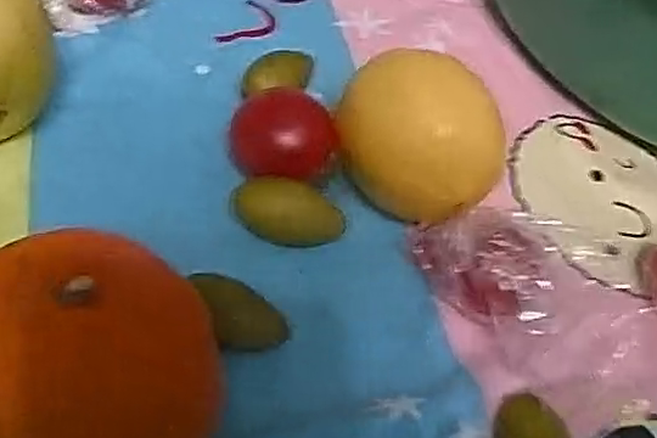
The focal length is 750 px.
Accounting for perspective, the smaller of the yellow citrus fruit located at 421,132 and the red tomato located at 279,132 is the red tomato.
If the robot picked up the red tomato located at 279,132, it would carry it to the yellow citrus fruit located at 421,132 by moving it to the right in the frame.
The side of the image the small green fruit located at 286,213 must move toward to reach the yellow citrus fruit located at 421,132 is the right.
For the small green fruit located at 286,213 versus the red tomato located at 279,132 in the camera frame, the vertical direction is down.
